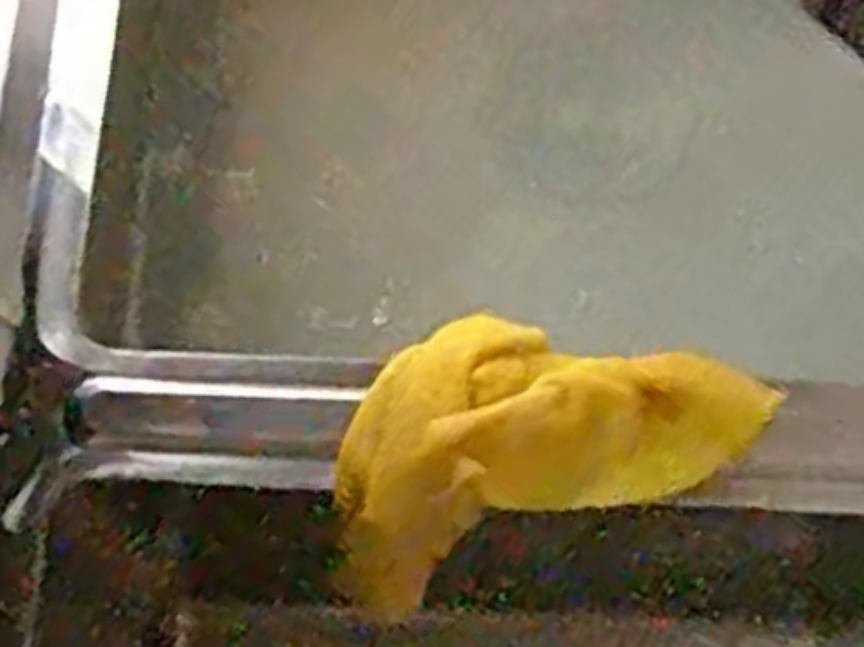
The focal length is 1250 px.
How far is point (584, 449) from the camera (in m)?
0.448
